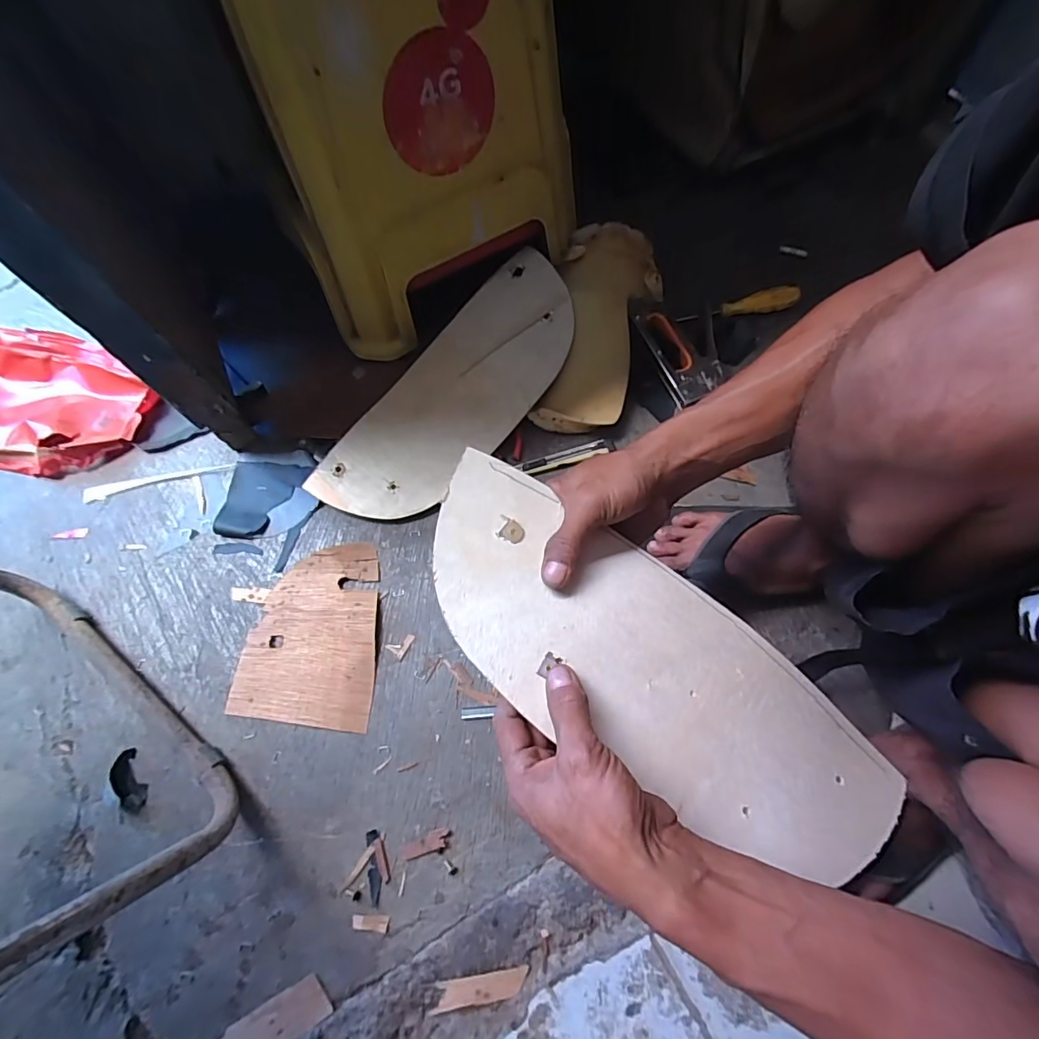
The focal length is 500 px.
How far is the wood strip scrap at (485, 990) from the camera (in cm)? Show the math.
Edge pixels: (429, 1012), (529, 967)
True span across the view ~ 9.9 cm
Span in pixels = sqrt((529 - 429)**2 + (1012 - 967)**2) = 110 px
Depth = focal length * true span / span in pixels = 500 * 9.9 / 110 = 45.0 cm
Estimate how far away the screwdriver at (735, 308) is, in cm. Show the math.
Edge pixels: (678, 321), (801, 294)
True span across the view ~ 17.5 cm
Span in pixels = sqrt((801 - 678)**2 + (321 - 294)**2) = 126 px
Depth = focal length * true span / span in pixels = 500 * 17.5 / 126 = 69.4 cm
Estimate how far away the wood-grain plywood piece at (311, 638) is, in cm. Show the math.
Edge pixels: (340, 544), (340, 732)
True span across the view ~ 21.4 cm
Span in pixels = 732 - 544 = 188 px
Depth = focal length * true span / span in pixels = 500 * 21.4 / 188 = 56.9 cm
